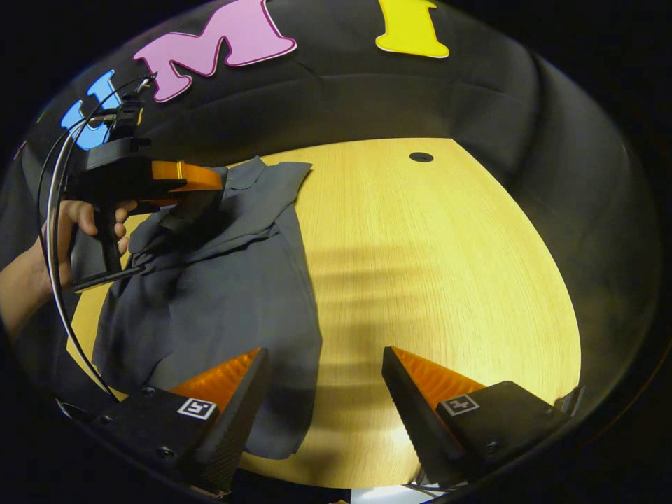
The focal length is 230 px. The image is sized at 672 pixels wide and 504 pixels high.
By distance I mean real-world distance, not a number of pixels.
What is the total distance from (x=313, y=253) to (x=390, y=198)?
6.66 inches

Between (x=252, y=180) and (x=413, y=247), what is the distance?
405 mm

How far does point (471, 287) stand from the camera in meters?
0.231

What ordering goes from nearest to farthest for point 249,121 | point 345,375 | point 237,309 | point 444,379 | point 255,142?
point 444,379
point 345,375
point 237,309
point 249,121
point 255,142

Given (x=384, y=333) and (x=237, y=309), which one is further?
(x=237, y=309)

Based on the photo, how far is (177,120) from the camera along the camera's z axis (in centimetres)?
37.0

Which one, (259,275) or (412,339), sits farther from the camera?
(259,275)

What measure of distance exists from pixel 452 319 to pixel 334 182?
341mm

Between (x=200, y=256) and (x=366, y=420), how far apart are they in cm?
35.1

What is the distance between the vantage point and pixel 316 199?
0.391 metres

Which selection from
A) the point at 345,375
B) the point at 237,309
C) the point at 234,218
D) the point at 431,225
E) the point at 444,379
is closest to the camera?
the point at 444,379

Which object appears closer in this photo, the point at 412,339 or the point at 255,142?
the point at 412,339

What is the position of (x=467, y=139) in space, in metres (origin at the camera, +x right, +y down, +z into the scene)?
(0.379, -0.361, 0.479)

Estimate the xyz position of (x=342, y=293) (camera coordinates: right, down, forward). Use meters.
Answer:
(0.008, 0.055, 0.258)

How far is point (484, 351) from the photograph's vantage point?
178 millimetres

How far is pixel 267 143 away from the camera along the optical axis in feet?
1.735

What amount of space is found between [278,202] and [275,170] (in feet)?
0.488

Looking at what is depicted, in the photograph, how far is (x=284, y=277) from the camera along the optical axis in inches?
11.08

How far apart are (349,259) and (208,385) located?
0.234 m

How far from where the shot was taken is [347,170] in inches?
17.44

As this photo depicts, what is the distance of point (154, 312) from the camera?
26.1 centimetres

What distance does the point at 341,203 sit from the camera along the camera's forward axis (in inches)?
14.59

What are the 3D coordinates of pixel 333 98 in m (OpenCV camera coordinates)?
(0.003, -0.402, 0.402)
